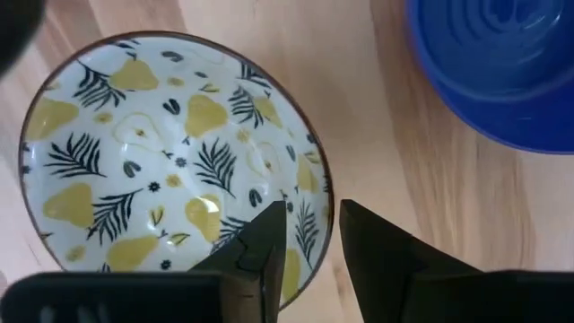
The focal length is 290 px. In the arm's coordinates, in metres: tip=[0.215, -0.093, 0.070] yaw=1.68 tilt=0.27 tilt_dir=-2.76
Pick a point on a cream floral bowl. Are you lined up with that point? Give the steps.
Cream floral bowl: pixel (170, 143)
Spot straight below the gripper: (315, 215)
Gap right in the picture ≈ -0.072 m
Gap up in the picture ≈ 0.027 m
Picture right, in the arm's axes = (cos(yaw), sin(yaw)) = (cos(1.68), sin(1.68)) = (-0.109, 0.994)
Picture up, in the arm's axes = (-sin(yaw), cos(yaw)) = (-0.994, -0.109)
Move = gap right * picture right + gap up * picture up = -0.072 * (-0.109, 0.994) + 0.027 * (-0.994, -0.109) = (-0.019, -0.075) m
New position = tip + move = (0.215, -0.093) + (-0.019, -0.075) = (0.196, -0.168) m
Distance to move = sqrt((-0.019)^2 + (-0.075)^2) = 0.077 m
Lined up (within 0.02 m)? 0.077 >= 0.02, so no
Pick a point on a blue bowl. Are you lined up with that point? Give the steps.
Blue bowl: pixel (493, 44)
Spot straight below the gripper: (315, 215)
Gap right in the picture ≈ 0.081 m
Gap up in the picture ≈ 0.073 m
Picture right, in the arm's axes = (cos(yaw), sin(yaw)) = (cos(1.68), sin(1.68)) = (-0.109, 0.994)
Picture up, in the arm's axes = (-sin(yaw), cos(yaw)) = (-0.994, -0.109)
Move = gap right * picture right + gap up * picture up = 0.081 * (-0.109, 0.994) + 0.073 * (-0.994, -0.109) = (-0.081, 0.073) m
New position = tip + move = (0.215, -0.093) + (-0.081, 0.073) = (0.134, -0.020) m
Distance to move = sqrt((-0.081)^2 + 0.073^2) = 0.109 m
Lined up (within 0.02 m)? 0.109 >= 0.02, so no
